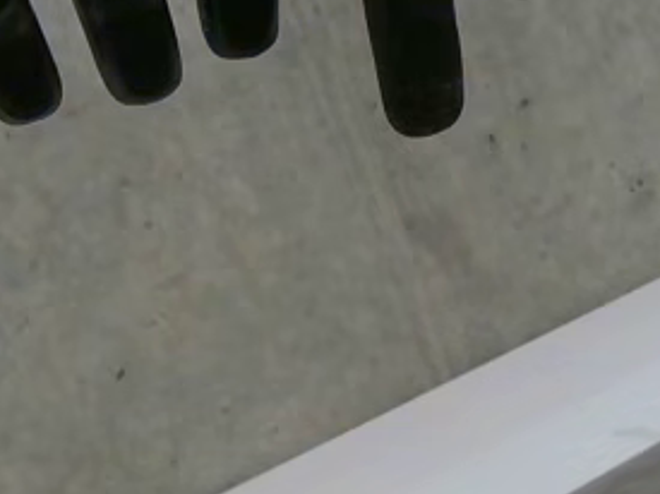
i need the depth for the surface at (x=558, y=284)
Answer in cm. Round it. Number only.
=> 71
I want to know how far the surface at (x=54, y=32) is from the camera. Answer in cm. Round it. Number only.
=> 61
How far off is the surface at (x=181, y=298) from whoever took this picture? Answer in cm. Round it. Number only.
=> 62
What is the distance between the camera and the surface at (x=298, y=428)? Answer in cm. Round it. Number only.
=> 64
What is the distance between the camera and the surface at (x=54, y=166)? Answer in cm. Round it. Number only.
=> 60
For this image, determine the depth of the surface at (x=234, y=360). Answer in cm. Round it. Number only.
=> 63
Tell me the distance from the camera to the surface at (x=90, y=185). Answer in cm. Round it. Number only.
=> 61
